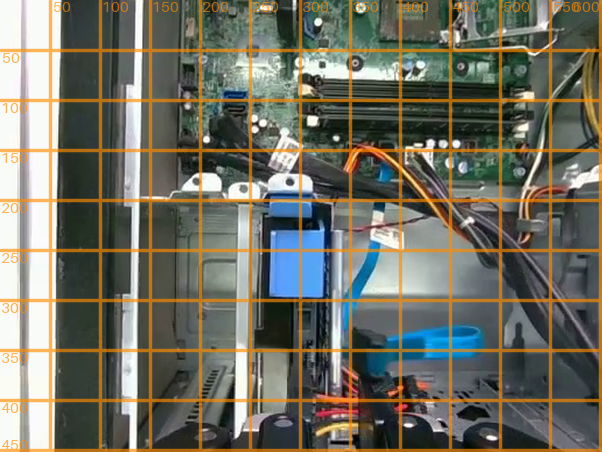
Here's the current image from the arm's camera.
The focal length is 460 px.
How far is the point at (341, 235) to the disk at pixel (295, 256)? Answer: The distance is about 2.4 centimeters.
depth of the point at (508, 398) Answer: It's roughly 32.3 centimeters from the lens.
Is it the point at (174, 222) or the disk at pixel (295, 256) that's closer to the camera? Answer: Looks like the disk at pixel (295, 256).
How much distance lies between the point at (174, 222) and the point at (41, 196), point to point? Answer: Just about 10.4 centimeters.
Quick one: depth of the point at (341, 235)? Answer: It's 19.5 centimeters away.
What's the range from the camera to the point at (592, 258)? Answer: I'd say 25.8 centimeters.
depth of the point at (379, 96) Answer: It's 31.5 centimeters away.
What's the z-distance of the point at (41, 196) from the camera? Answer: The camera is 34.0 centimeters from the point at (41, 196).
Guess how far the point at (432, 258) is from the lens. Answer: About 34.6 centimeters from the camera.
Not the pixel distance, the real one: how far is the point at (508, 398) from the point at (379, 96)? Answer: About 22.9 centimeters apart.
